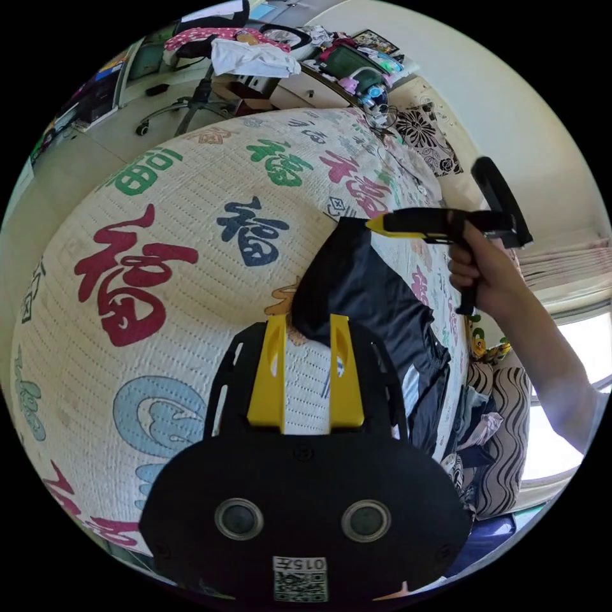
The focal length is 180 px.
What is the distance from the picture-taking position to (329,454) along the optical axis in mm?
45

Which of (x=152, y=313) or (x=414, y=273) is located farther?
(x=414, y=273)

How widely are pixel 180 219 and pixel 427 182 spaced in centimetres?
122.1

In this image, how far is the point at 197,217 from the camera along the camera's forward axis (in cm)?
14.3

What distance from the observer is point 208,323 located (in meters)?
0.141

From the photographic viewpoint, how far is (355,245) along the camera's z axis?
0.238m

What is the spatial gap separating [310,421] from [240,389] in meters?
0.139

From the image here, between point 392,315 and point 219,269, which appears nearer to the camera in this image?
point 219,269

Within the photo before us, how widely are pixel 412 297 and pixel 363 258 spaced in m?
0.174

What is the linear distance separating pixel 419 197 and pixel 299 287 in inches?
36.47

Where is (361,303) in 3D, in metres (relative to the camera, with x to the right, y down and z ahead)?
(0.076, -0.014, 0.246)

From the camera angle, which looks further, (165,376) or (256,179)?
(256,179)

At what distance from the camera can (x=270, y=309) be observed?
0.574 ft

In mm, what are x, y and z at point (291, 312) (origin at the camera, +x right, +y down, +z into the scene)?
(-18, 0, 185)

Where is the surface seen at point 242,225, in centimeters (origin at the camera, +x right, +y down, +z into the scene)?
(-7.0, -9.2, 17.0)

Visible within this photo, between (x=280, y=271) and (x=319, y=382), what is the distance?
0.420ft

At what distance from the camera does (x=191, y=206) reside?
13.9 centimetres

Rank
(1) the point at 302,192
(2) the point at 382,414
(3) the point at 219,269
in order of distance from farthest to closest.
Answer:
1. (1) the point at 302,192
2. (3) the point at 219,269
3. (2) the point at 382,414

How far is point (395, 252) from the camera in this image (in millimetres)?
352

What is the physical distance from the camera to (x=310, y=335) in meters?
0.184

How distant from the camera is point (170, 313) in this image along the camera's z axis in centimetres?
12.3

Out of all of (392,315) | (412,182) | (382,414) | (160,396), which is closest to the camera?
(382,414)

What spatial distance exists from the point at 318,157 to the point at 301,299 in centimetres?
29.3
